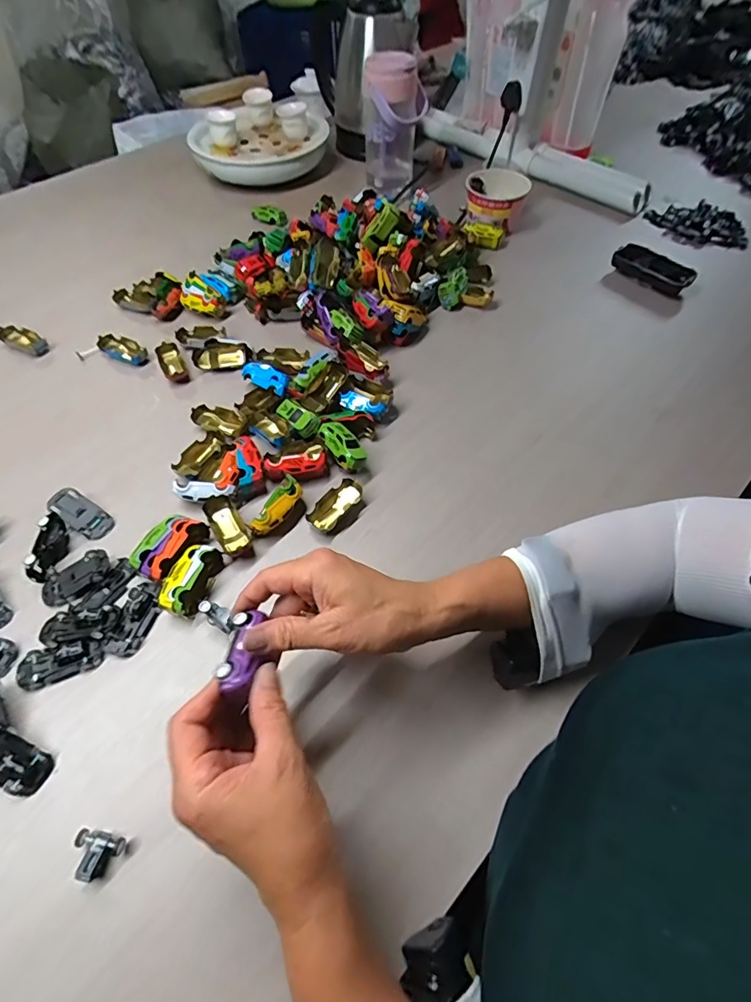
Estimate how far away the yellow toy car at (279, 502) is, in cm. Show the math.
Edges: (297, 481), (257, 537)
Physical size ≈ 6.8 cm
Apparent size = √((297 - 257)² + (537 - 481)²) = 69 px
Focal length ≈ 480 px
Depth = focal length × physical size / apparent size = 480 × 6.8 / 69 = 47.3 cm
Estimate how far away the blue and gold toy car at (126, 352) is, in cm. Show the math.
Edges: (96, 341), (149, 360)
Physical size ≈ 7.3 cm
Apparent size = √((149 - 96)² + (360 - 341)²) = 56 px
Depth = focal length × physical size / apparent size = 480 × 7.3 / 56 = 62.6 cm
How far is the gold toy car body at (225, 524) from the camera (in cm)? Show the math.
Edges: (211, 497), (246, 557)
Physical size ≈ 6.8 cm
Apparent size = √((246 - 211)² + (557 - 497)²) = 69 px
Depth = focal length × physical size / apparent size = 480 × 6.8 / 69 = 47.3 cm
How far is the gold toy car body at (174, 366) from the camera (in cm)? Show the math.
Edges: (162, 342), (183, 384)
Physical size ≈ 6.0 cm
Apparent size = √((183 - 162)² + (384 - 342)²) = 47 px
Depth = focal length × physical size / apparent size = 480 × 6.0 / 47 = 61.3 cm
